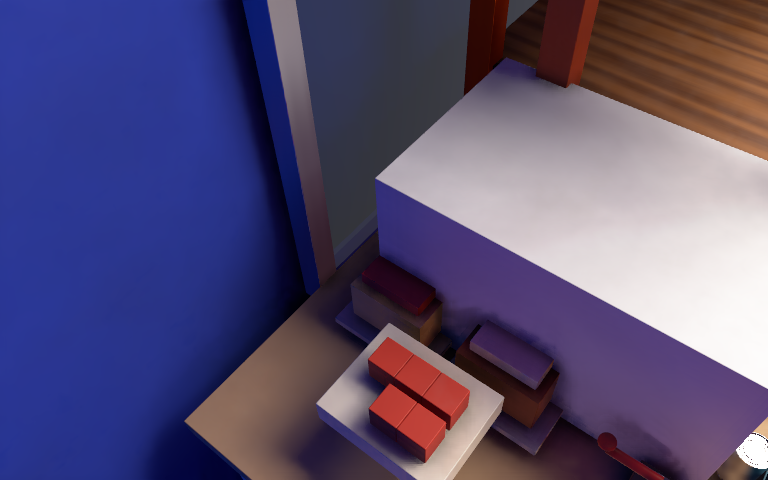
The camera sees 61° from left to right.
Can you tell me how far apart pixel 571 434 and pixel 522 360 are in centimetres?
19.5

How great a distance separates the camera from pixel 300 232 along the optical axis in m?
1.203

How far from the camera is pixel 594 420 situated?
1.040 m

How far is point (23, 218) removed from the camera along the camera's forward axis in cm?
77.7

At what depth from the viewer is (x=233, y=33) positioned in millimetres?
906

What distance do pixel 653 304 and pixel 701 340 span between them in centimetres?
6.9

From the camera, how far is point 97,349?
982 mm

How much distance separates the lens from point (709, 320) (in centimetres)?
81.8

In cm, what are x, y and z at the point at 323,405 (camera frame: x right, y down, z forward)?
(-9.1, 24.8, 98.5)

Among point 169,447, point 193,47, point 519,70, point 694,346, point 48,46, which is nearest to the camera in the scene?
point 48,46

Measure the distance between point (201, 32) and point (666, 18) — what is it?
92.0 centimetres

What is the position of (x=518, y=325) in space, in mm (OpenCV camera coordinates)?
(205, 131, 1005)

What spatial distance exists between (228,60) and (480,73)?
19.86 inches

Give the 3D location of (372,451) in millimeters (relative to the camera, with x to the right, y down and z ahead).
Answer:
(-17, 307, 956)

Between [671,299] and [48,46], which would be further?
[671,299]

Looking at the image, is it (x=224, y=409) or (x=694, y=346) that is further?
(x=224, y=409)

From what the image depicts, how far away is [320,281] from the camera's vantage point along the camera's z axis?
4.250 feet

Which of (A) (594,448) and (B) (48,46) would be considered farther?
(A) (594,448)

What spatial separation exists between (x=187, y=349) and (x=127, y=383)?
122 millimetres

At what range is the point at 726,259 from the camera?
34.53 inches

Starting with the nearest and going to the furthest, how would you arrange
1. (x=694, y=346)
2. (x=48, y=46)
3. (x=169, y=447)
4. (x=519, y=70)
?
(x=48, y=46)
(x=694, y=346)
(x=519, y=70)
(x=169, y=447)

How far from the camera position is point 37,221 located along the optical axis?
79.4 centimetres

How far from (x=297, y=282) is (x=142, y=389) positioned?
0.379 meters
